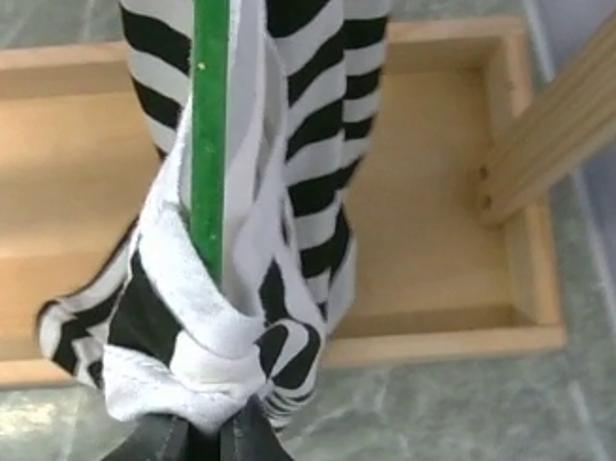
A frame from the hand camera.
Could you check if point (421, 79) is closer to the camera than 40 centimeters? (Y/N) N
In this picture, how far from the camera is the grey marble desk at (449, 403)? 53.3 centimeters
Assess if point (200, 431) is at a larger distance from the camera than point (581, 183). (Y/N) N
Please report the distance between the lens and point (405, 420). 52.7 centimeters
